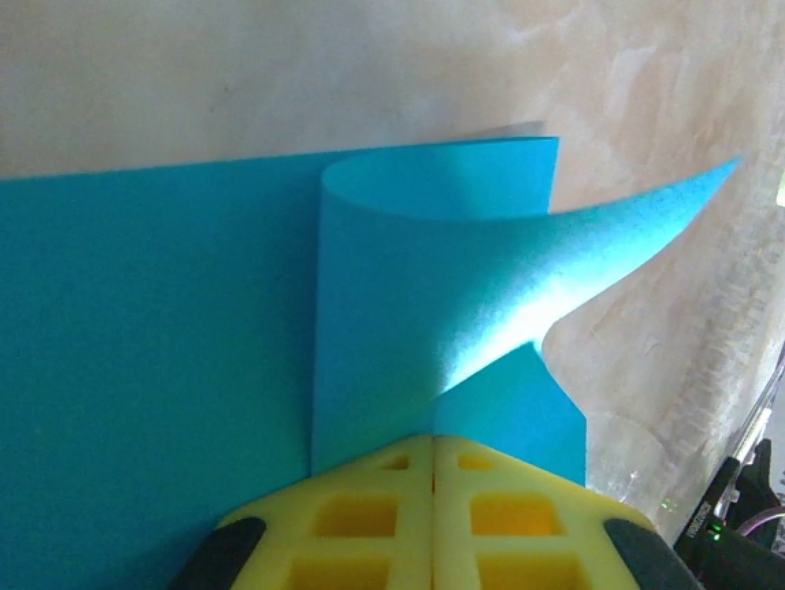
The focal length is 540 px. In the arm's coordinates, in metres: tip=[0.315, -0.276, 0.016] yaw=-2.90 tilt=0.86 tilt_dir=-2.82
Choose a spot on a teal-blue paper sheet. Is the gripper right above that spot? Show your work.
Teal-blue paper sheet: at (166, 312)
Going straight down, the gripper lands at: (421, 455)
Error right in the image ≈ -0.038 m
Error up in the image ≈ 0.042 m
Image right, in the arm's axes = (cos(yaw), sin(yaw)) = (cos(-2.90), sin(-2.90)) = (-0.971, -0.239)
Image up, in the arm's axes = (-sin(yaw), cos(yaw)) = (0.239, -0.971)
Move = error right · image right + error up · image up = -0.038 · (-0.971, -0.239) + 0.042 · (0.239, -0.971) = (0.047, -0.032) m
Target = tip + move = (0.315, -0.276) + (0.047, -0.032) = (0.362, -0.308) m
Distance to move = √(0.047² + (-0.032)²) = 0.057 m
Lined up (within 0.02 m)? 0.057 ≥ 0.02, so no
